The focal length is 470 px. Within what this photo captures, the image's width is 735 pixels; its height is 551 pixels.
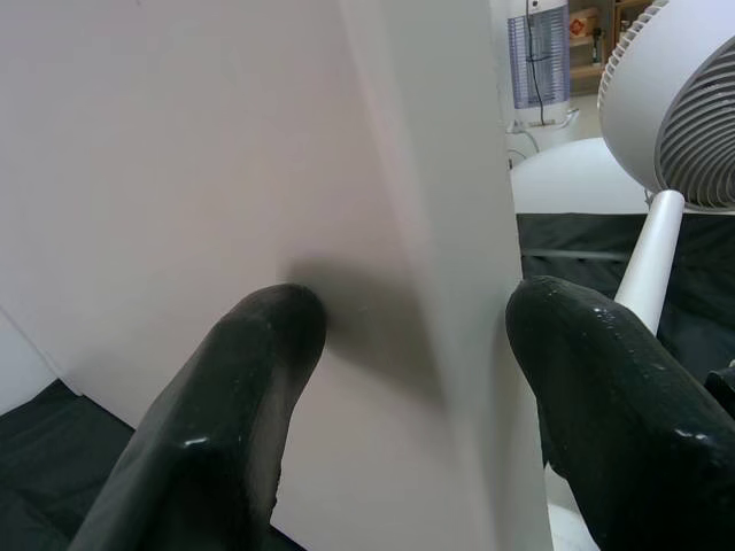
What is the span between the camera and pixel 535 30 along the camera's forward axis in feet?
3.316

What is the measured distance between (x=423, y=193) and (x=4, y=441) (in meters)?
0.447

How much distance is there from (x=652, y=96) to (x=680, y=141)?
55mm

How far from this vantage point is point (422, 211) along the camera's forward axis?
77 millimetres

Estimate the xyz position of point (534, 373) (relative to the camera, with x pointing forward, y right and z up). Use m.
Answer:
(0.086, 0.030, -0.018)

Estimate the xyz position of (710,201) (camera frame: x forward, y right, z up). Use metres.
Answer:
(0.518, 0.376, 0.081)

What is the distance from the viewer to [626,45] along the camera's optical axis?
47.4 cm

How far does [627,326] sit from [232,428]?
5.7 centimetres

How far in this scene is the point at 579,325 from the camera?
7.3 cm

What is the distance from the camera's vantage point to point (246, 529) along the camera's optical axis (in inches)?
2.41

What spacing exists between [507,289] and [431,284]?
0.97 inches

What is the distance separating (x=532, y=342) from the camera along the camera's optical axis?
8.6 centimetres

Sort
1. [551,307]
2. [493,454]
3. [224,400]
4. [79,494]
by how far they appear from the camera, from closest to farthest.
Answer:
[224,400], [551,307], [493,454], [79,494]

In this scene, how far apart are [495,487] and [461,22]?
0.098m

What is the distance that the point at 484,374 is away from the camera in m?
0.098

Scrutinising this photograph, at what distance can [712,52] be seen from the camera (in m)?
0.412

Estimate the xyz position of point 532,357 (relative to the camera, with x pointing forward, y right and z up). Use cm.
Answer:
(8.6, 2.9, -1.5)

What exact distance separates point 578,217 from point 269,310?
49.9cm

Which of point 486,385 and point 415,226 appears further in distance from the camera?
point 486,385

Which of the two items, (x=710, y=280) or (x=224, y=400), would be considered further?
(x=710, y=280)

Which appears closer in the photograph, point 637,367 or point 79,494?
point 637,367

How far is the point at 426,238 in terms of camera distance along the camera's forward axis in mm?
79

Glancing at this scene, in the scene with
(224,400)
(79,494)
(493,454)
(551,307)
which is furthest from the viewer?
(79,494)
